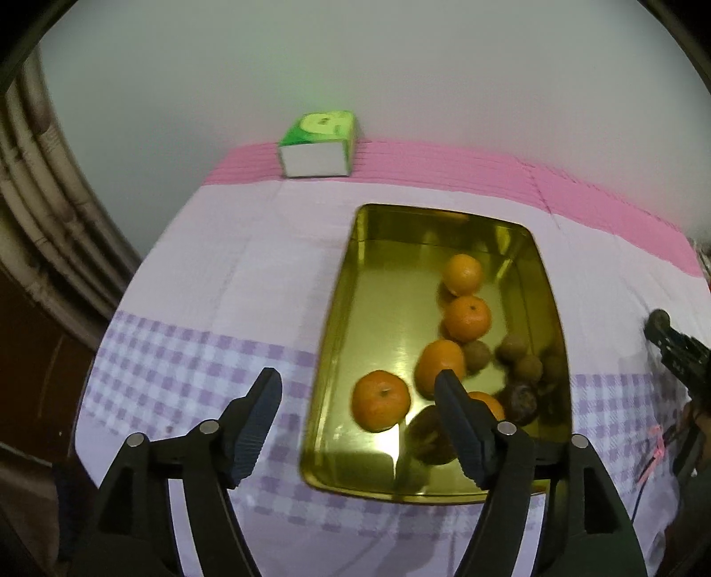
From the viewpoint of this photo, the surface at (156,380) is 0.20 metres away.
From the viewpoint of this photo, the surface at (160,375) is 0.21 metres away.
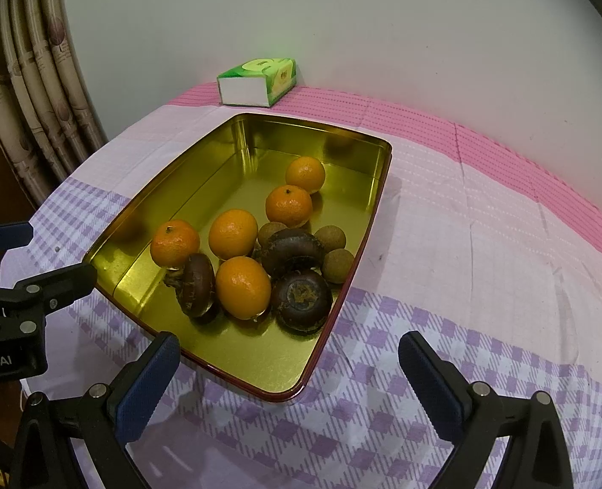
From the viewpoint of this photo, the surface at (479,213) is 0.24 metres away.
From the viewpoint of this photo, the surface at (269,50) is 0.42 metres away.
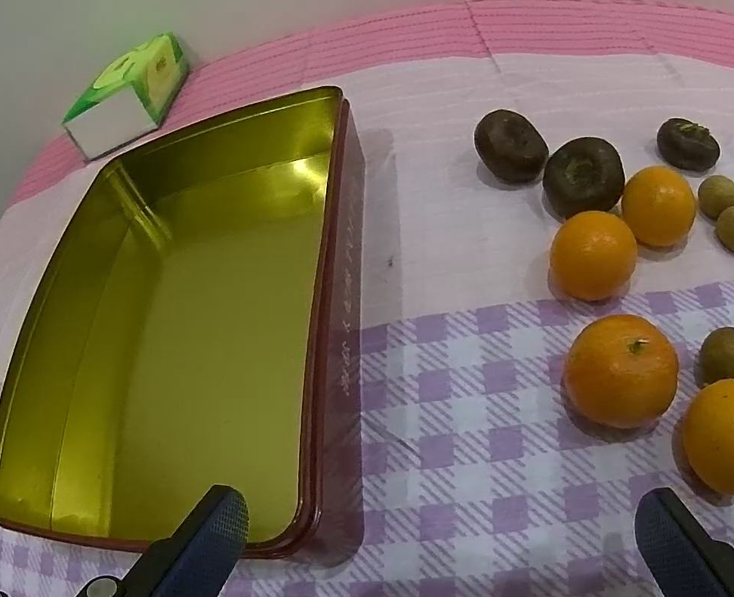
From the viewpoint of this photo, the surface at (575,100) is 0.27 metres away.
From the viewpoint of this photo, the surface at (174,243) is 0.27 metres away.
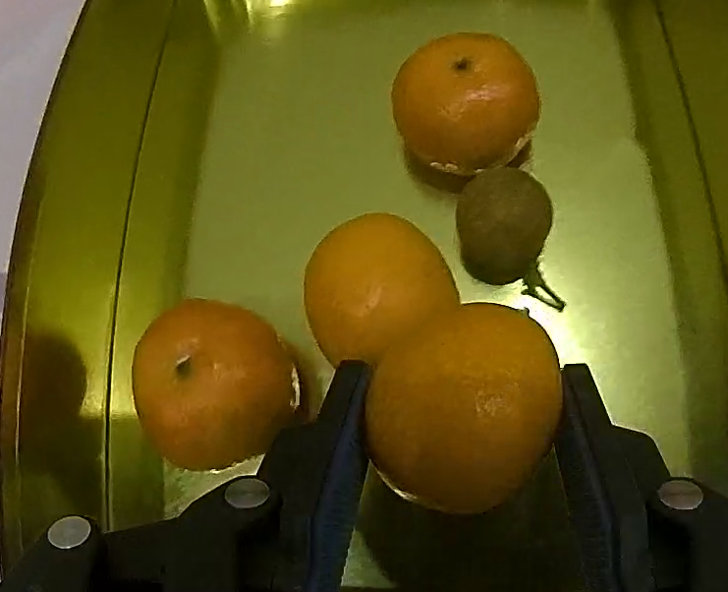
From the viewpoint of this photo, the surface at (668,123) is 0.16 metres away.
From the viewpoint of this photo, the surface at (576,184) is 0.16 metres away.
